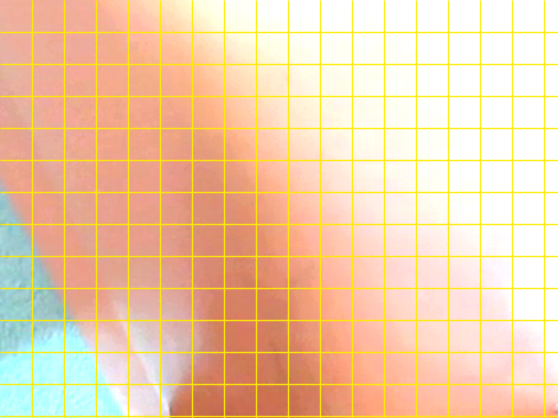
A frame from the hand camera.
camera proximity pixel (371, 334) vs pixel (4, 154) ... pixel (371, 334)
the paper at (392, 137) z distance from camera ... 0.068 m
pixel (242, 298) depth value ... 0.067 m
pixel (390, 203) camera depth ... 0.068 m
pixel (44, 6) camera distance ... 0.067 m
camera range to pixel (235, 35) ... 0.060 m
